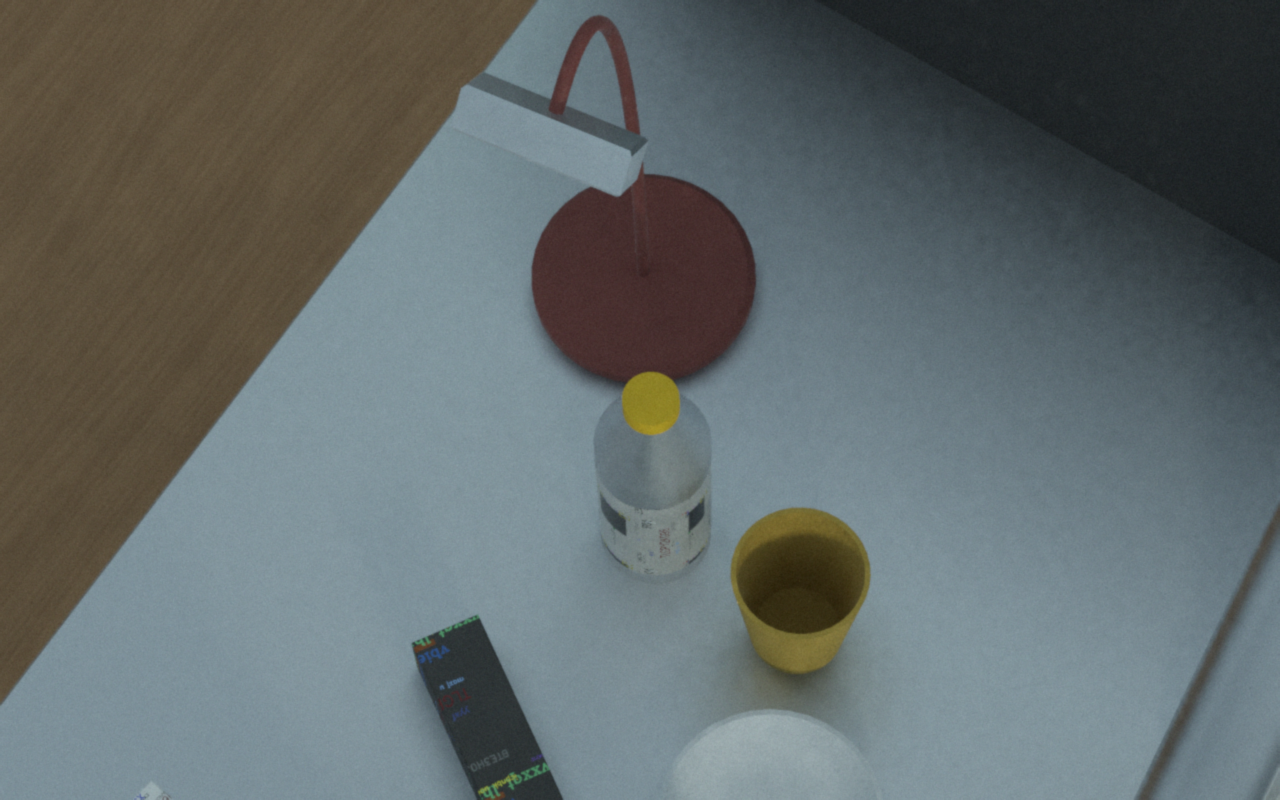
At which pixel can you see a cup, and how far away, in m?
(799, 586), 1.988 m

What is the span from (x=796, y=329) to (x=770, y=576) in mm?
166

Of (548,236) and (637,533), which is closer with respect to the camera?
(637,533)

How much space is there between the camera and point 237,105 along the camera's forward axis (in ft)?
9.353

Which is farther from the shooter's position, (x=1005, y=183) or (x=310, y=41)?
(x=310, y=41)

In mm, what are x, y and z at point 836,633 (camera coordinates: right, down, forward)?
(105, 125, 1895)

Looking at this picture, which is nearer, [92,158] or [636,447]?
[636,447]

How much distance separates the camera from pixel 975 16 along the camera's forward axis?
203.6 cm

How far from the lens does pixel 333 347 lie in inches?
80.93

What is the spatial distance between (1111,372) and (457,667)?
42.0 cm

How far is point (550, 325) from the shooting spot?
6.699 feet

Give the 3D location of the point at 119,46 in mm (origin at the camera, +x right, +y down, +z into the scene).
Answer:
(-423, -287, 2874)

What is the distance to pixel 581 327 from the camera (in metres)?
2.038

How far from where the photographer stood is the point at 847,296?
2.062 metres

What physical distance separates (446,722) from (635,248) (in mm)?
311

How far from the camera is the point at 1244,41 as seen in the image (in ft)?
6.176

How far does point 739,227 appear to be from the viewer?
206.4cm

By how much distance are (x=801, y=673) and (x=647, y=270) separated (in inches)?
9.98
